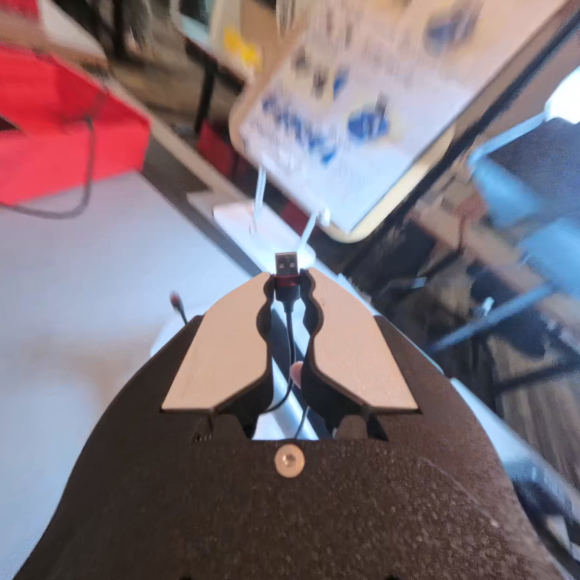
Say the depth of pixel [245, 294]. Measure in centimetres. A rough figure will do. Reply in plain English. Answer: Pixel [245, 294] sits 11 cm from the camera.
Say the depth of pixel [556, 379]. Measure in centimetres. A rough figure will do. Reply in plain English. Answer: Pixel [556, 379] sits 266 cm from the camera.
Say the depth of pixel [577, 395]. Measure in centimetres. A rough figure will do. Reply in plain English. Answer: Pixel [577, 395] sits 264 cm from the camera.
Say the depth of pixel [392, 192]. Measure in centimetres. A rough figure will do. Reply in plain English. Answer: Pixel [392, 192] sits 38 cm from the camera.
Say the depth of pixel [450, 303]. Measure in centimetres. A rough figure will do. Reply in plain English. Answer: Pixel [450, 303] sits 261 cm from the camera.
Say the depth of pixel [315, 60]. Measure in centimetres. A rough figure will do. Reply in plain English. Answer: Pixel [315, 60] sits 39 cm from the camera.
